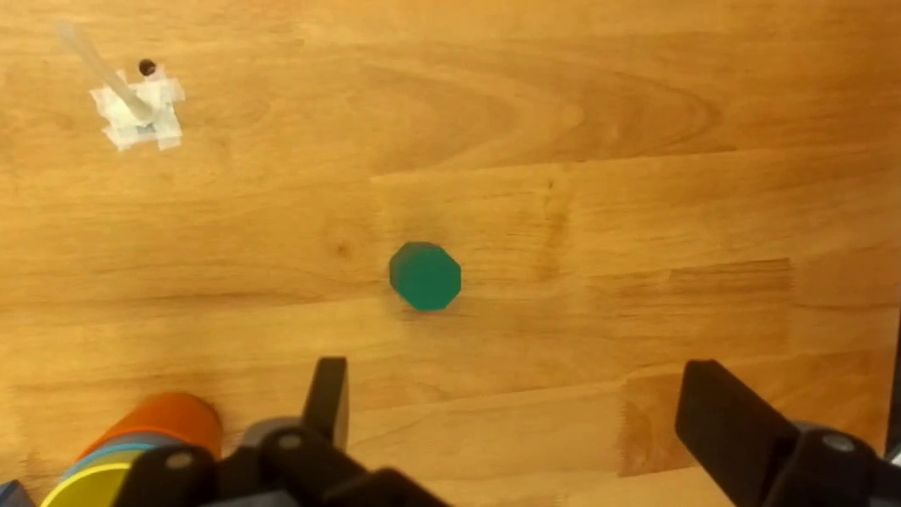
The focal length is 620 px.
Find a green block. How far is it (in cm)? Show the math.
Location: (426, 277)
Opposite edges: (398, 250), (452, 301)
Apparent size = √((452 - 398)² + (301 - 250)²) = 74 px
Physical size ≈ 4.5 cm
Depth = focal length · physical size / apparent size = 620 · 4.5 / 74 = 37.7 cm
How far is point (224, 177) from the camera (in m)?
0.369
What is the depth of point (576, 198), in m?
0.406
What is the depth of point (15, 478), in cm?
38.6
